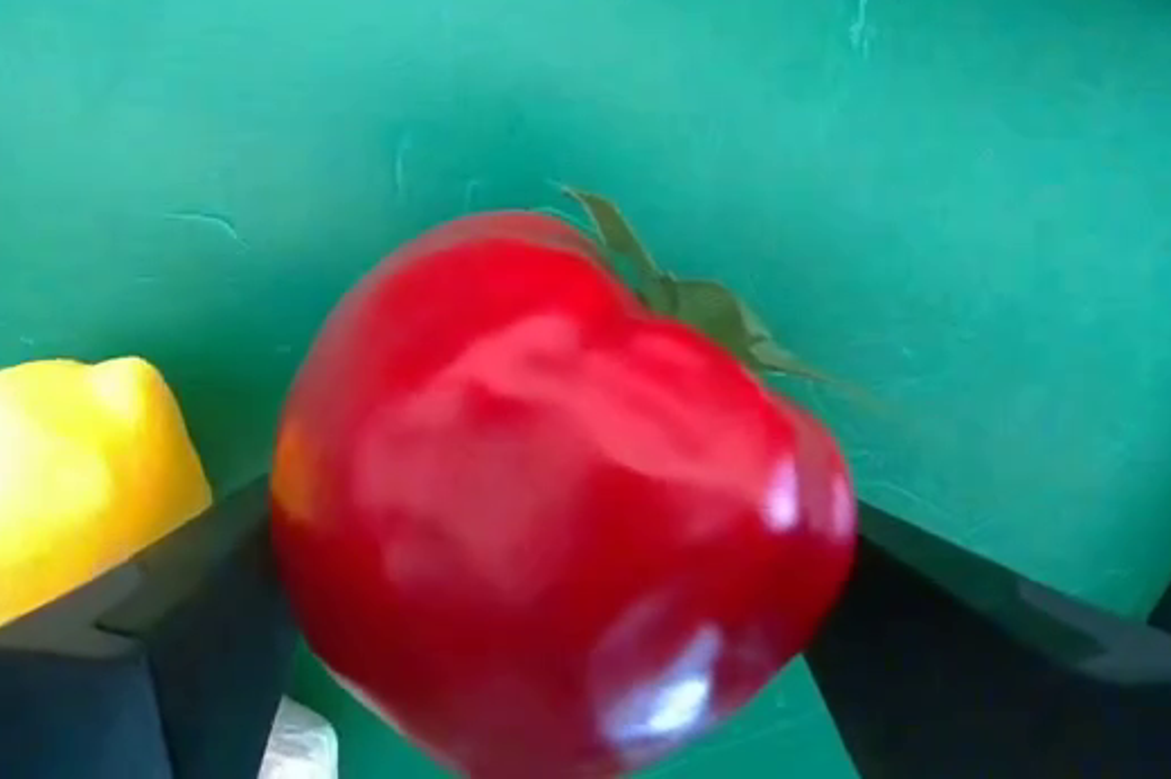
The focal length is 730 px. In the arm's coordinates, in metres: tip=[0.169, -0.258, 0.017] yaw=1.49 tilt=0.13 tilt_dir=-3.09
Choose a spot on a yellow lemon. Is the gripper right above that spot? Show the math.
Yellow lemon: pixel (10, 482)
Where the gripper would land: (563, 504)
Error right in the picture ≈ -0.070 m
Error up in the picture ≈ 0.009 m
Picture right, in the arm's axes = (cos(yaw), sin(yaw)) = (cos(1.49), sin(1.49)) = (0.081, 0.997)
Picture up, in the arm's axes = (-sin(yaw), cos(yaw)) = (-0.997, 0.081)
Move = error right * picture right + error up * picture up = -0.070 * (0.081, 0.997) + 0.009 * (-0.997, 0.081) = (-0.015, -0.069) m
New position = tip + move = (0.169, -0.258) + (-0.015, -0.069) = (0.154, -0.327) m
Distance to move = sqrt((-0.015)^2 + (-0.069)^2) = 0.071 m
Lined up (within 0.02 m)? 0.071 >= 0.02, so no
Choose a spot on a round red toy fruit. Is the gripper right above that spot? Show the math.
Round red toy fruit: pixel (566, 505)
Where the gripper would land: (563, 504)
Error right in the picture ≈ -0.002 m
Error up in the picture ≈ 0.015 m
Picture right, in the arm's axes = (cos(yaw), sin(yaw)) = (cos(1.49), sin(1.49)) = (0.081, 0.997)
Picture up, in the arm's axes = (-sin(yaw), cos(yaw)) = (-0.997, 0.081)
Move = error right * picture right + error up * picture up = -0.002 * (0.081, 0.997) + 0.015 * (-0.997, 0.081) = (-0.015, -0.001) m
New position = tip + move = (0.169, -0.258) + (-0.015, -0.001) = (0.154, -0.259) m
Distance to move = sqrt((-0.015)^2 + (-0.001)^2) = 0.015 m
Lined up (within 0.02 m)? 0.015 < 0.02, so yes
